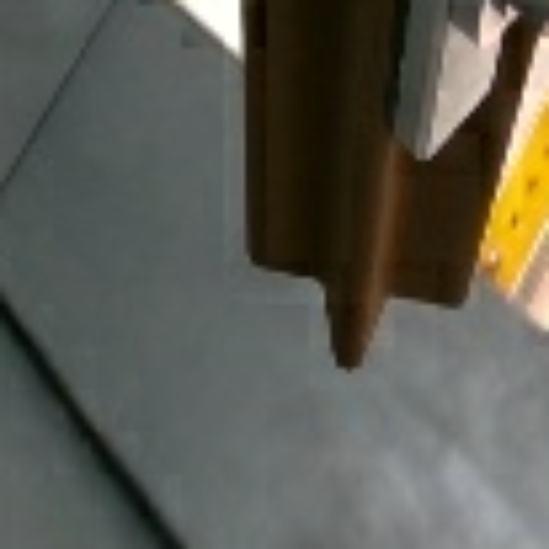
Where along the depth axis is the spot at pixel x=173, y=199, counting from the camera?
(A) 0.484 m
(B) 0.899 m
A
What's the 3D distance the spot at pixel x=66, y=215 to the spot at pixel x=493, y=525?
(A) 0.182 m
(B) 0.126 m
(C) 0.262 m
C
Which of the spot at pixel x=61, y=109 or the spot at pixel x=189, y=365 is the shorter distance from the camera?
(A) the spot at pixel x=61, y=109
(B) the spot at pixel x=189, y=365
B
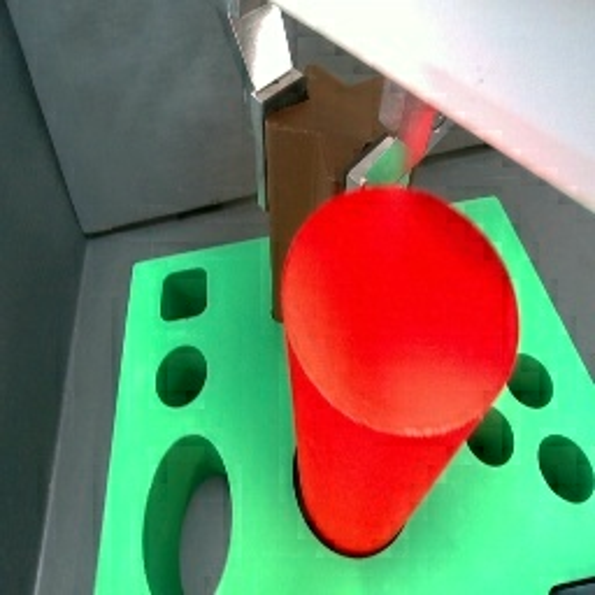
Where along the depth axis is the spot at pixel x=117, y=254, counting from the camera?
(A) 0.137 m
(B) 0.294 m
B
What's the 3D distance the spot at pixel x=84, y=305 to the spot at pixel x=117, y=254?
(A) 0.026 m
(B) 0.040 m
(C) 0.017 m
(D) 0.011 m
B
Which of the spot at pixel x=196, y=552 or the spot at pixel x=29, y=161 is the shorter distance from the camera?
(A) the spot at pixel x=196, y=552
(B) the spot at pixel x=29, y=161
A
